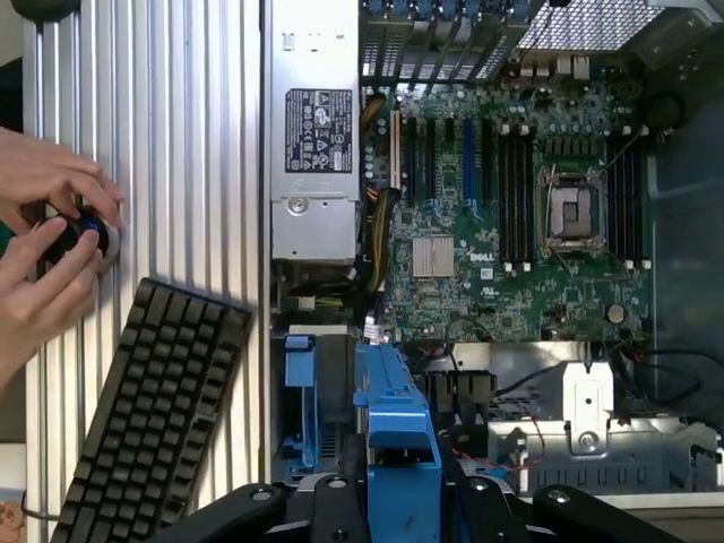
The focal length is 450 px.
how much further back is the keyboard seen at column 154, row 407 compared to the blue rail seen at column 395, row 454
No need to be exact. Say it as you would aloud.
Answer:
three hundred forty millimetres
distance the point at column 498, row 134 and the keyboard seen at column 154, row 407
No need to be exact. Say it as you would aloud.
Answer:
four hundred sixty-six millimetres
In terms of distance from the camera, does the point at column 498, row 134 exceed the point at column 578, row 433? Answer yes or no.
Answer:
yes
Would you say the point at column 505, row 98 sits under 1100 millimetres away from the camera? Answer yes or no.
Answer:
yes
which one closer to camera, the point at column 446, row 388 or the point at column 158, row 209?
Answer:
the point at column 446, row 388
